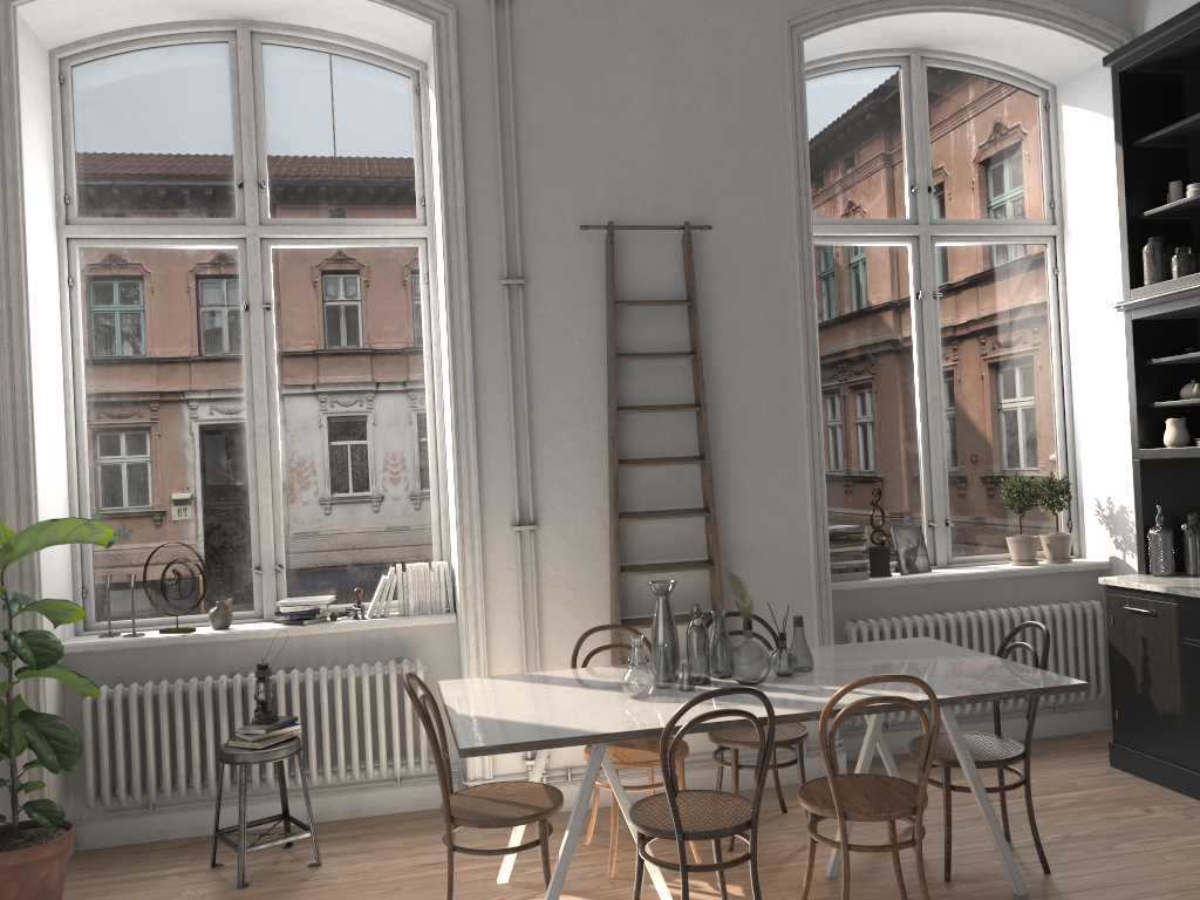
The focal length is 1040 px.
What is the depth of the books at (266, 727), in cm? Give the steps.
Edges: (236, 734), (298, 719)
Actual size ≈ 27.3 cm
Size in the image = sqrt((298 - 236)^2 + (734 - 719)^2) = 64 px
Distance = focal length * actual size / size in the image = 1040 * 27.3 / 64 = 443.6 cm
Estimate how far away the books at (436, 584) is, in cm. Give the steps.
Edges: (433, 561), (437, 613)
Actual size ≈ 26.4 cm
Size in the image = sqrt((437 - 433)^2 + (613 - 561)^2) = 52 px
Distance = focal length * actual size / size in the image = 1040 * 26.4 / 52 = 528.0 cm
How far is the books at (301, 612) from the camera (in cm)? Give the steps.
Edges: (275, 612), (329, 612)
Actual size ≈ 26.1 cm
Size in the image = 329 - 275 = 54 px
Distance = focal length * actual size / size in the image = 1040 * 26.1 / 54 = 502.7 cm
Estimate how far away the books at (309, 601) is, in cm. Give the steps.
Edges: (276, 603), (335, 600)
Actual size ≈ 28.5 cm
Size in the image = sqrt((335 - 276)^2 + (603 - 600)^2) = 59 px
Distance = focal length * actual size / size in the image = 1040 * 28.5 / 59 = 502.4 cm
